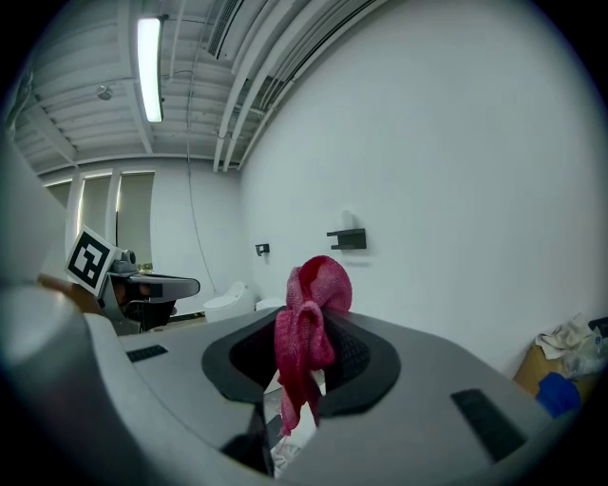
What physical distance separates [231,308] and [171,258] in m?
1.346

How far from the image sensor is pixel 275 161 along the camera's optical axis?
4.211ft

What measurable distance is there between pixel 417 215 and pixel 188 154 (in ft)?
9.847

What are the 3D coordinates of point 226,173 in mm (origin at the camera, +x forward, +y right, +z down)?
(2320, -1435, -1241)

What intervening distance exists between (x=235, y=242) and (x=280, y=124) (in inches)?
75.94

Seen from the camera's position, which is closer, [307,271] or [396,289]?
[307,271]

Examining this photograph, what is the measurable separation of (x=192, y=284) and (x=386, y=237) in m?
0.633

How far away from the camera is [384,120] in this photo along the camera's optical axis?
47.3cm

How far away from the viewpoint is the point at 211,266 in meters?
2.130

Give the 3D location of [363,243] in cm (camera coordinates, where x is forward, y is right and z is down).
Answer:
(62.9, 26.7, 1.3)

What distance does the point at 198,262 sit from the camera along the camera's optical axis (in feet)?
6.624

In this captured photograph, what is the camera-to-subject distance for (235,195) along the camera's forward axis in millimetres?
2395

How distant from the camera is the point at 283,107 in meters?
1.103

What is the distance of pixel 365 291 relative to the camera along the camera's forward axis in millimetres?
649

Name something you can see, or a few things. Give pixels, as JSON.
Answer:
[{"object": "pink cloth", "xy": [306, 324]}]

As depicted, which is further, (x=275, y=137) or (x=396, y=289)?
(x=275, y=137)

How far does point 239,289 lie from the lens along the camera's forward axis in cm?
175.1

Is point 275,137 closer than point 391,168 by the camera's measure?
No
